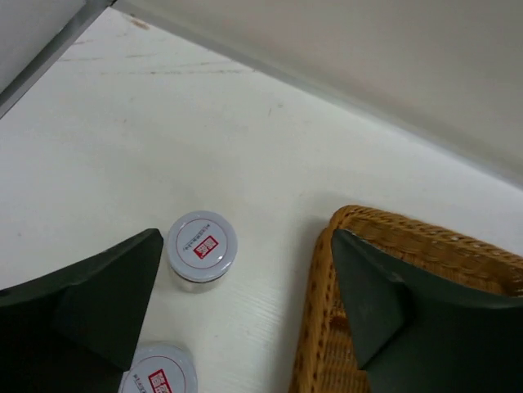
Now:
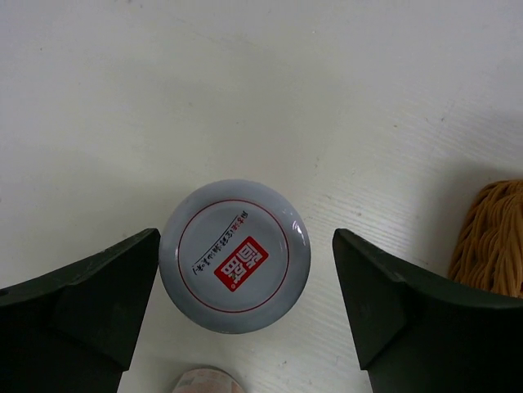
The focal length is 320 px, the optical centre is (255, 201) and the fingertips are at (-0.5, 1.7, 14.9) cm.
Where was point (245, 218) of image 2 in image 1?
[208, 227]
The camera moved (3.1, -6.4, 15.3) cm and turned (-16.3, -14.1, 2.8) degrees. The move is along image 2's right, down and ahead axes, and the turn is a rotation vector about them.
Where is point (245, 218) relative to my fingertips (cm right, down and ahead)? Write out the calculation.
Same point in image 1: (208, 227)
Lens distortion: small
With the camera's turn undone = (208, 227) rotated by (16.3, 14.1, -2.8) degrees = (287, 135)
Parallax in y = 135 - 218 = -83 px
Pixels from centre = 135 - 201 = -66 px
Depth = (focal length * move down - pixels from centre * move ahead) / parallax = (320 * (-6.4) - (-66) * 15.3) / (-83) = (-2048 - (-1009.8)) / (-83) = -1038.2 / (-83) = 12.5 cm
Right of the camera = (x - centre x) * depth / focal length = (245 - 255) * 12.5 / 320 = -0.4 cm
Down from the camera = (y - centre y) * depth / focal length = (218 - 201) * 12.5 / 320 = 0.7 cm
Offset = (right, down, depth) - fingertips = (-0.4, 0.7, 12.5) - (-0.5, 1.7, 14.9) = (0.1, -1.0, -2.4) cm
Between the fingers? no
